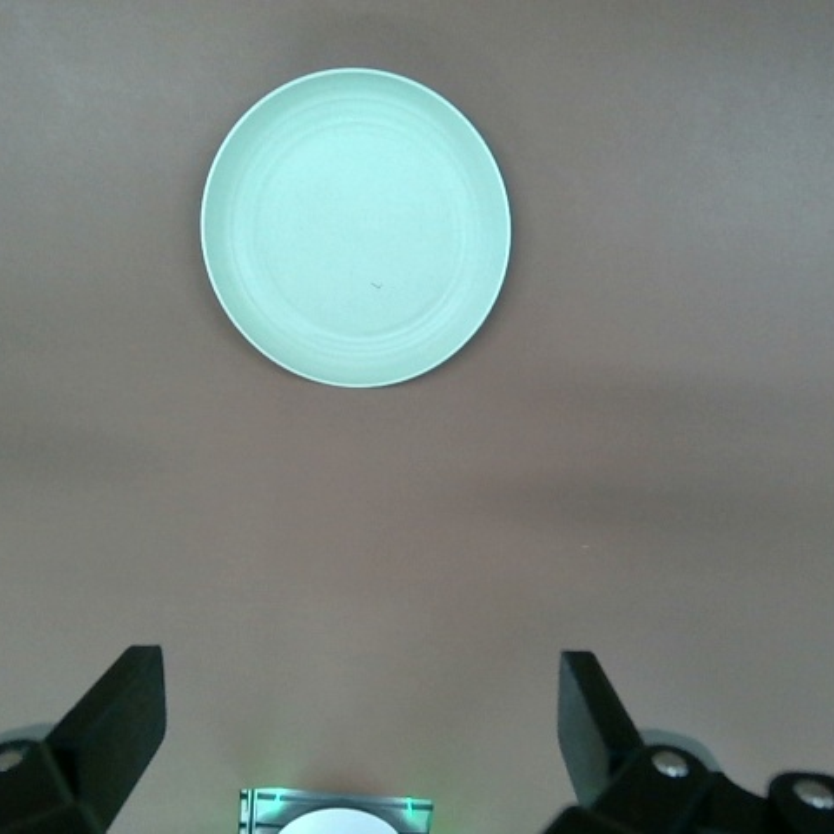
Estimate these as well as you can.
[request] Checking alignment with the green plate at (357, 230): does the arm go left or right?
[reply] left
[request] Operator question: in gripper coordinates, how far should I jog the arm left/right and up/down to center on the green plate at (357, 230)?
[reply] 0.028 m left, 0.162 m up
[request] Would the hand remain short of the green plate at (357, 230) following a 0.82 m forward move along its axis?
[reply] no
